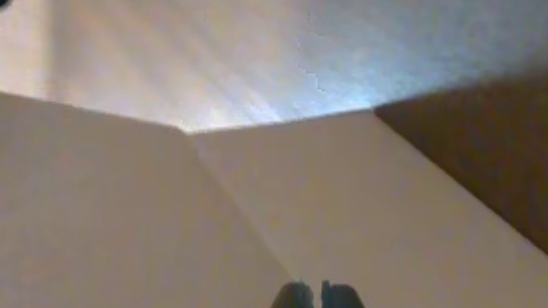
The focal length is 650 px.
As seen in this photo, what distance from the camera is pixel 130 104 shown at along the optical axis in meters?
0.64

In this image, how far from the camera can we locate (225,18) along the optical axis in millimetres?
433

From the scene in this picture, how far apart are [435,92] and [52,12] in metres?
0.71

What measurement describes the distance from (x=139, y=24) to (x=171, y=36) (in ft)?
0.26

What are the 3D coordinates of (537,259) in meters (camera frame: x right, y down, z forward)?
(0.097, 0.038, 0.235)

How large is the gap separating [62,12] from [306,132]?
2.036 feet

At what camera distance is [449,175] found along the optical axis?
277mm

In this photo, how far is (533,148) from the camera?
0.24 meters

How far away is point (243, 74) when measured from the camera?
1.395ft

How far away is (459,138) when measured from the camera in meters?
0.27

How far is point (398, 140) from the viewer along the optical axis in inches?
11.66

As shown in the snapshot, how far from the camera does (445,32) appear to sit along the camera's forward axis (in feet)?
0.87

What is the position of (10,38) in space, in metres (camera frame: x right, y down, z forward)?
(-0.408, -0.181, 1.017)

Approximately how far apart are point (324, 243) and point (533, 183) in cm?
8.8

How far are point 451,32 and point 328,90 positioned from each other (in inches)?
3.78

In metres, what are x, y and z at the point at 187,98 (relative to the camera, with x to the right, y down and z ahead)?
(-0.067, -0.045, 0.511)

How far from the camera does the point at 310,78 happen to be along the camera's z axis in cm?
35.6
